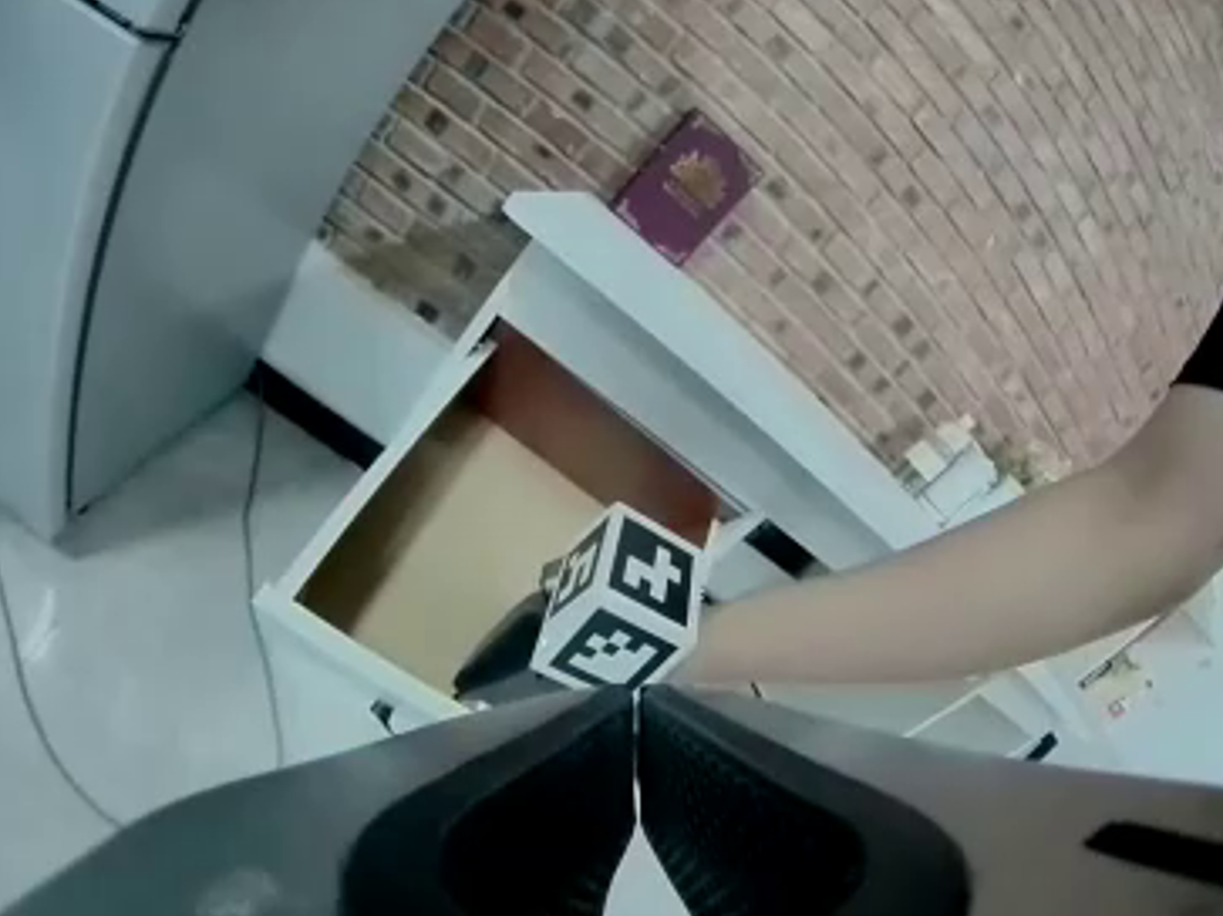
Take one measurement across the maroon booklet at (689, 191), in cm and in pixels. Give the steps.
Actual size ~ 15.5 cm
Endpoints: (651, 158), (723, 220)
Size in the image = sqrt((723 - 651)**2 + (220 - 158)**2) = 95 px
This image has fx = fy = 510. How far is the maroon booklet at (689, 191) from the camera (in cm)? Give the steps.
Depth = focal length * actual size / size in the image = 510 * 15.5 / 95 = 83.2 cm
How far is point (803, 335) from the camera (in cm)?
95.0
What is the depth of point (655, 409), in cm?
41.5
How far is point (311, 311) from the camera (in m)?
0.87
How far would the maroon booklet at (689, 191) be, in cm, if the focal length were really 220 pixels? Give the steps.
Depth = focal length * actual size / size in the image = 220 * 15.5 / 95 = 35.9 cm
